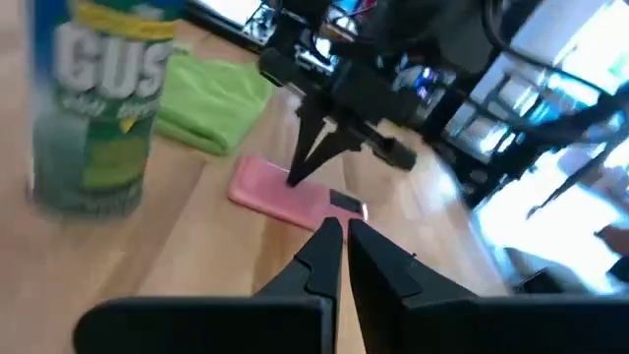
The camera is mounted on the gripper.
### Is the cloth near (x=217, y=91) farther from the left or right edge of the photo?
right

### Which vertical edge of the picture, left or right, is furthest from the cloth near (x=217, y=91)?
right

